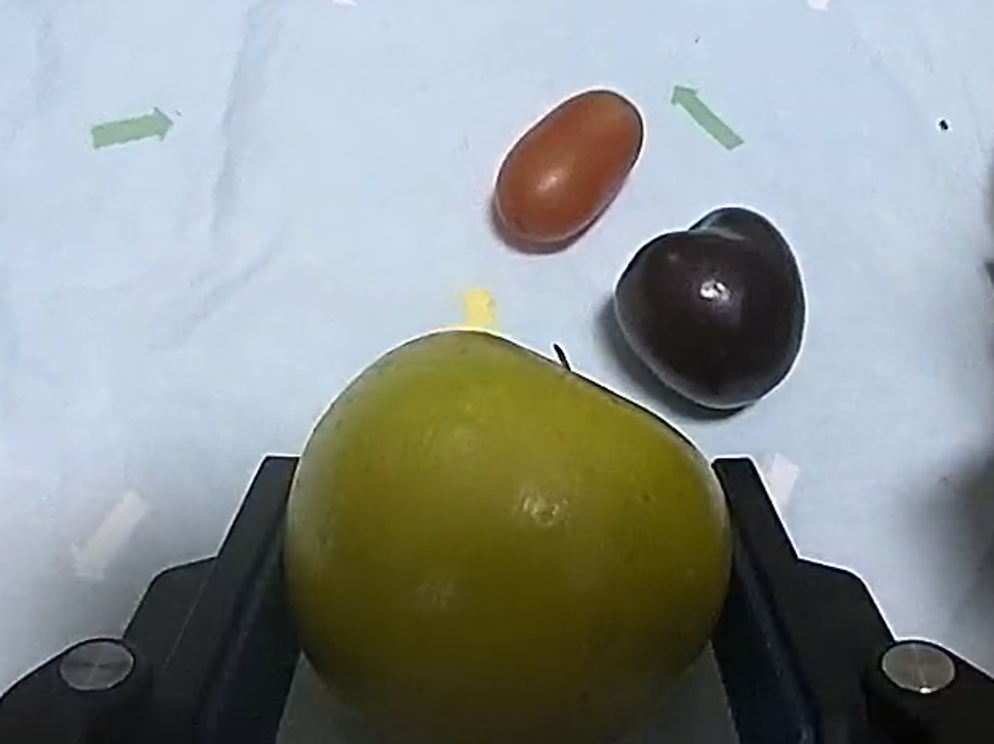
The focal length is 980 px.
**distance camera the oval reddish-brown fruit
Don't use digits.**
Fifteen centimetres.

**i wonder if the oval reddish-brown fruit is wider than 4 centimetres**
No.

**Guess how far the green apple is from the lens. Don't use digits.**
Eight centimetres.

